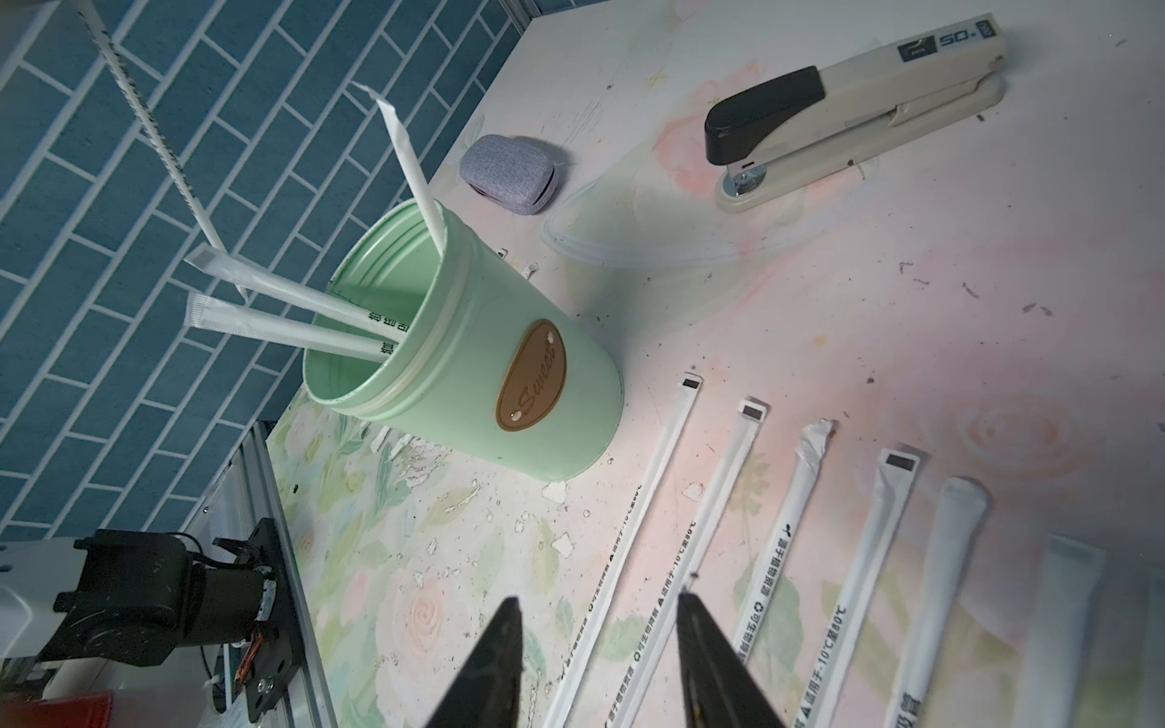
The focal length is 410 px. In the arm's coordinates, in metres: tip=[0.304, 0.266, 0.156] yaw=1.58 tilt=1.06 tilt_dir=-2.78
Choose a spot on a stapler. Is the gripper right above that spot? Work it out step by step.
Stapler: pixel (798, 127)
Spot straight below the gripper: (741, 614)
Offset right in the image ≈ 0.083 m
Offset up in the image ≈ 0.236 m
Image right, in the arm's axes = (cos(yaw), sin(yaw)) = (cos(1.58), sin(1.58)) = (-0.009, 1.000)
Image up, in the arm's axes = (-sin(yaw), cos(yaw)) = (-1.000, -0.009)
Move = offset right * image right + offset up * image up = 0.083 * (-0.009, 1.000) + 0.236 * (-1.000, -0.009) = (-0.237, 0.081) m
Target = tip + move = (0.304, 0.266) + (-0.237, 0.081) = (0.067, 0.347) m
Distance to move = sqrt((-0.237)^2 + 0.081^2) = 0.250 m
Lined up (within 0.02 m)? 0.250 >= 0.02, so no
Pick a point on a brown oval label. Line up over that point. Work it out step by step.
Brown oval label: pixel (536, 380)
Spot straight below the gripper: (741, 614)
Offset right in the image ≈ -0.067 m
Offset up in the image ≈ 0.100 m
Image right, in the arm's axes = (cos(yaw), sin(yaw)) = (cos(1.58), sin(1.58)) = (-0.009, 1.000)
Image up, in the arm's axes = (-sin(yaw), cos(yaw)) = (-1.000, -0.009)
Move = offset right * image right + offset up * image up = -0.067 * (-0.009, 1.000) + 0.100 * (-1.000, -0.009) = (-0.099, -0.068) m
Target = tip + move = (0.304, 0.266) + (-0.099, -0.068) = (0.205, 0.198) m
Distance to move = sqrt((-0.099)^2 + (-0.068)^2) = 0.120 m
Lined up to begin with (within 0.02 m)? 0.120 >= 0.02, so no
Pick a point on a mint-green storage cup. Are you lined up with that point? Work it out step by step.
Mint-green storage cup: pixel (475, 312)
Spot straight below the gripper: (741, 614)
Offset right in the image ≈ -0.063 m
Offset up in the image ≈ 0.108 m
Image right, in the arm's axes = (cos(yaw), sin(yaw)) = (cos(1.58), sin(1.58)) = (-0.009, 1.000)
Image up, in the arm's axes = (-sin(yaw), cos(yaw)) = (-1.000, -0.009)
Move = offset right * image right + offset up * image up = -0.063 * (-0.009, 1.000) + 0.108 * (-1.000, -0.009) = (-0.107, -0.064) m
Target = tip + move = (0.304, 0.266) + (-0.107, -0.064) = (0.197, 0.202) m
Distance to move = sqrt((-0.107)^2 + (-0.064)^2) = 0.125 m
Lined up (within 0.02 m)? 0.125 >= 0.02, so no
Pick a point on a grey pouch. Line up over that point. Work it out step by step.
Grey pouch: pixel (511, 173)
Spot straight below the gripper: (741, 614)
Offset right in the image ≈ -0.157 m
Offset up in the image ≈ 0.368 m
Image right, in the arm's axes = (cos(yaw), sin(yaw)) = (cos(1.58), sin(1.58)) = (-0.009, 1.000)
Image up, in the arm's axes = (-sin(yaw), cos(yaw)) = (-1.000, -0.009)
Move = offset right * image right + offset up * image up = -0.157 * (-0.009, 1.000) + 0.368 * (-1.000, -0.009) = (-0.367, -0.160) m
Target = tip + move = (0.304, 0.266) + (-0.367, -0.160) = (-0.063, 0.106) m
Distance to move = sqrt((-0.367)^2 + (-0.160)^2) = 0.400 m
Lined up to begin with (within 0.02 m)? 0.400 >= 0.02, so no
